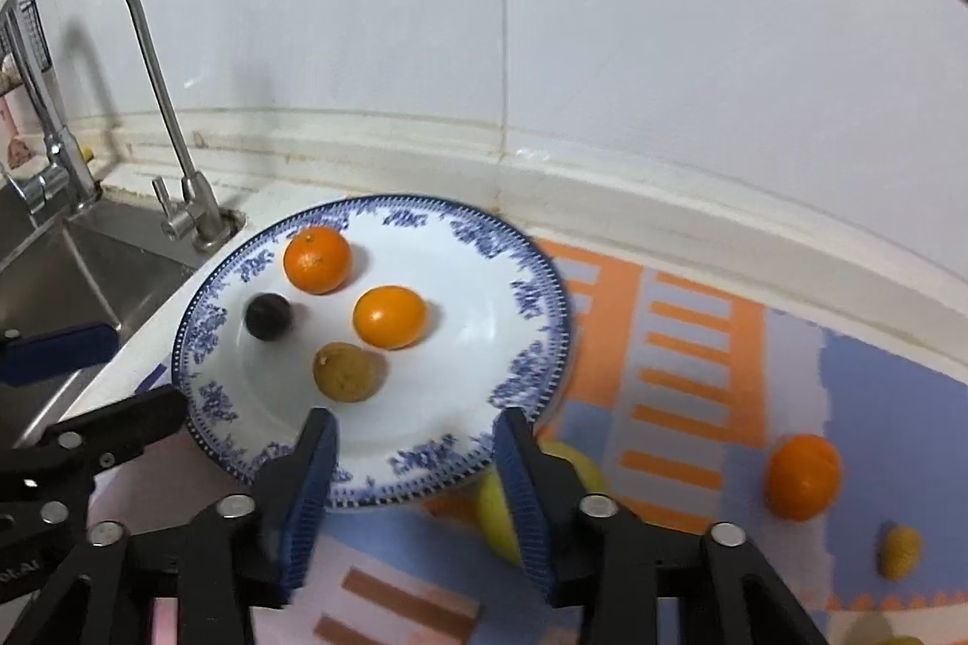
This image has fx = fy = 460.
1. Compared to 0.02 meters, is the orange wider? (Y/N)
Y.
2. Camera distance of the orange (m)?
0.220 meters.
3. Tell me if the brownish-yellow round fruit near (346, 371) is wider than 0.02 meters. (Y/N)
Y.
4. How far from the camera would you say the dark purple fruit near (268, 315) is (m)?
0.238 meters.
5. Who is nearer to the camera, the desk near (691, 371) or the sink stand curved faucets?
The desk.
